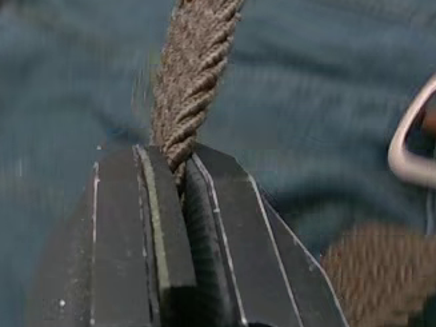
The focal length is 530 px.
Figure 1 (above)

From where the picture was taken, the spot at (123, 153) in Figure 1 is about 0.081 metres away.
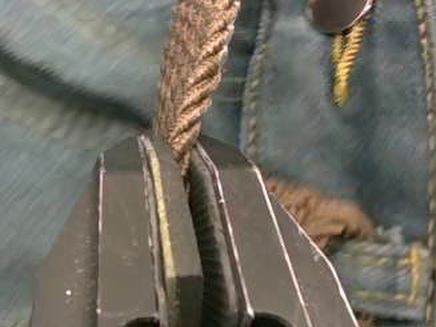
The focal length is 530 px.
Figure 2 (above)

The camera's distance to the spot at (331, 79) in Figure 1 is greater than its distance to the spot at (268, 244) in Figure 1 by 0.150 metres.
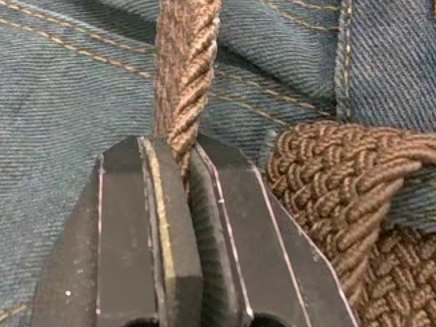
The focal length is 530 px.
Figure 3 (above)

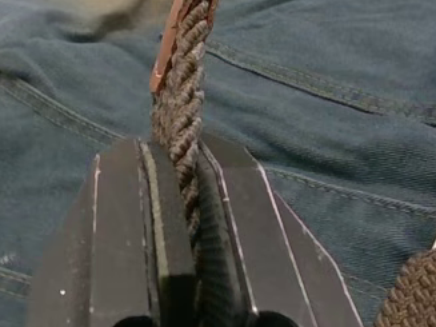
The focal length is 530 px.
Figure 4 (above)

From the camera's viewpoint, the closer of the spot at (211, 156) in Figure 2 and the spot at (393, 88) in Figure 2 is the spot at (211, 156) in Figure 2.
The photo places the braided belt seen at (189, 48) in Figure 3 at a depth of 0.087 metres.
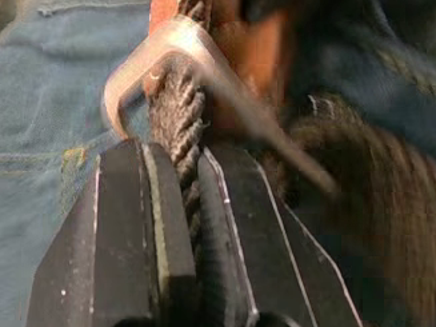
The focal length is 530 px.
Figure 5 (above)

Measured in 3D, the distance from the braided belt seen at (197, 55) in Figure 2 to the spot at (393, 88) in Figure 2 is 0.048 metres.
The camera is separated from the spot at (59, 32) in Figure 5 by 0.245 metres.
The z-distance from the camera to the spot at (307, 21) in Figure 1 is 0.245 metres.
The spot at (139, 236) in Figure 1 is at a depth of 0.065 metres.
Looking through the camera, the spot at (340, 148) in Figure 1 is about 0.195 metres away.
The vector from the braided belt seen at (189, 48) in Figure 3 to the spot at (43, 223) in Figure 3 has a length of 0.050 metres.
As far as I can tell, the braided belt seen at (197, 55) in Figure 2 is 0.092 metres from the camera.
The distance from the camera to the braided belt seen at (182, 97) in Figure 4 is 0.084 metres.
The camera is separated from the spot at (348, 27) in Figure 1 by 0.238 metres.
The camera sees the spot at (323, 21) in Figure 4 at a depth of 0.297 metres.
